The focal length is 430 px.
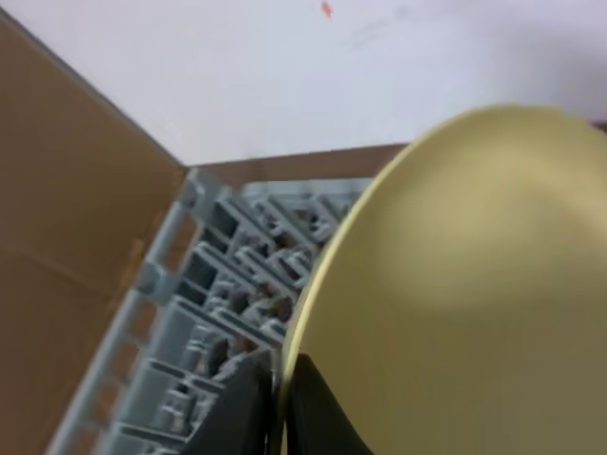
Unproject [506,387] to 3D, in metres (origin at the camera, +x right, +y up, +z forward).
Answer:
(0.070, -0.056, 0.153)

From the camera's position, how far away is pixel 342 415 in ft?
0.221

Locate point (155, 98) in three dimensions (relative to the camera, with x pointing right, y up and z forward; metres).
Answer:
(-0.183, 0.158, 0.512)

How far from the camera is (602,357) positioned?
6.71 inches

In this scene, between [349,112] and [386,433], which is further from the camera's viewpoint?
[349,112]

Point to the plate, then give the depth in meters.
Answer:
(504,281), 0.153 meters

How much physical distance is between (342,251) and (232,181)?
481 millimetres

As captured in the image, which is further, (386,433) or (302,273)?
(302,273)

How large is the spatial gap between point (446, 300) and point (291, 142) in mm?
391

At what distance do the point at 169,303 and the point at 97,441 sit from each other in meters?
0.135

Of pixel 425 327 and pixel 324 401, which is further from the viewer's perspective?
pixel 425 327

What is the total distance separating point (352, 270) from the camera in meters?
0.116

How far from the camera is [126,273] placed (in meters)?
0.567

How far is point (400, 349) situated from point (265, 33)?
1.066 feet

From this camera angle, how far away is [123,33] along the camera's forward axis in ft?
1.397

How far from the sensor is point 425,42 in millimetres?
335

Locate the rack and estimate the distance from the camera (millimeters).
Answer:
[203,321], 425 millimeters

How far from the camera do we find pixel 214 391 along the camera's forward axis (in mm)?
387

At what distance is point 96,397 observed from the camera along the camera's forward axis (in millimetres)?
356
